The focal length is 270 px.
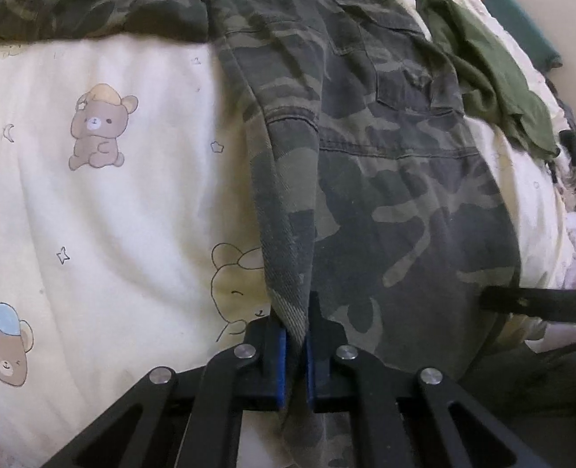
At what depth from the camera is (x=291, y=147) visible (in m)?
0.15

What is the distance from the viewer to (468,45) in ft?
0.83

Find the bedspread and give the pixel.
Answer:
(92, 211)

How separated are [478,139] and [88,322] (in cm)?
37.8

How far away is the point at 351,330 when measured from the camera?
149mm

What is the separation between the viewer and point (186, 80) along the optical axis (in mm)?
180

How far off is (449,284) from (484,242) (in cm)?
5.1

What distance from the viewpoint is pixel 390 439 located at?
46 millimetres

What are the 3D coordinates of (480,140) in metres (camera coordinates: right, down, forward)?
(0.215, -0.104, 0.237)

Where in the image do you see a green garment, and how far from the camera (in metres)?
(487, 74), 0.240 metres

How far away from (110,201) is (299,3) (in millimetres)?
267

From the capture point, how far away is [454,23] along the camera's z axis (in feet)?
0.85

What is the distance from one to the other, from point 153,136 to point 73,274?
0.343 ft

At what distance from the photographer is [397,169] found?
18.7 cm

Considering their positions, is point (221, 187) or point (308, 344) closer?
point (308, 344)

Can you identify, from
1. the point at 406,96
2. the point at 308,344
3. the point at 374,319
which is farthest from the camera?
the point at 406,96

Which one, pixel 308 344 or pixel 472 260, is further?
pixel 472 260

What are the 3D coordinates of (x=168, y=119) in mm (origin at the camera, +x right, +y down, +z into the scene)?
(-85, -81, 169)

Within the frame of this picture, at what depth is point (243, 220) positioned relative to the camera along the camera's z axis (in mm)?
163
